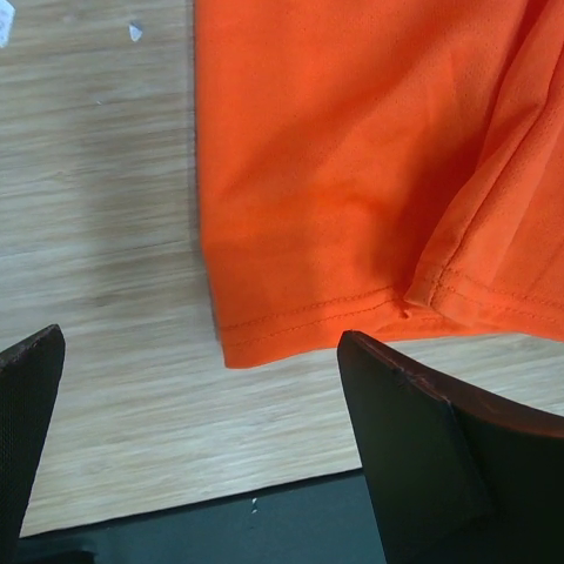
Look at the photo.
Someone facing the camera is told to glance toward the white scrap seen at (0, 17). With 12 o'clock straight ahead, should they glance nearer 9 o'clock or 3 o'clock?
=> 3 o'clock
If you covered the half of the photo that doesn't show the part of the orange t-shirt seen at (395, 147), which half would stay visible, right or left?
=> right
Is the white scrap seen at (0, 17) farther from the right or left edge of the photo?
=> right
